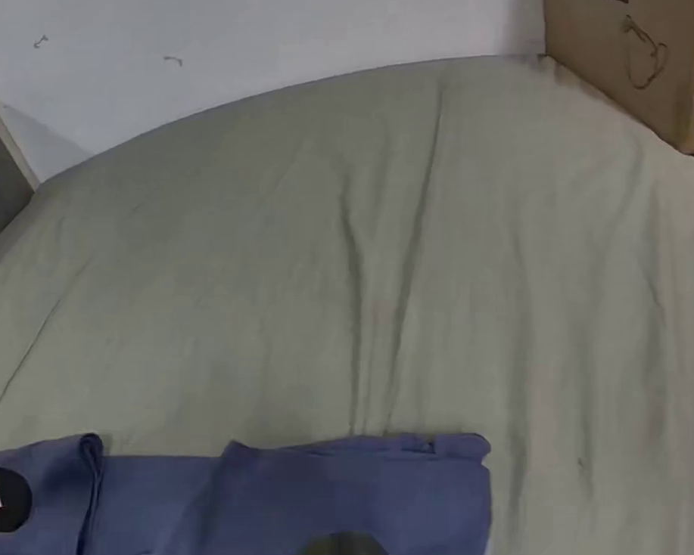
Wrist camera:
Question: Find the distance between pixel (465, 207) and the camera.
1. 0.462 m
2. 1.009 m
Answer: 1

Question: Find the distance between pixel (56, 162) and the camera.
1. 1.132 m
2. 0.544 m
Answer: 1

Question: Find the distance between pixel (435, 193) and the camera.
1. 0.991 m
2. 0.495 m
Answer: 2

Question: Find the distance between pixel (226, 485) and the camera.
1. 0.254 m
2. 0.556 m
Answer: 1

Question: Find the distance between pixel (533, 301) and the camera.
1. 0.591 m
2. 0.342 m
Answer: 2

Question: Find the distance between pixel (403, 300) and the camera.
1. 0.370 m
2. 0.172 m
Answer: 1

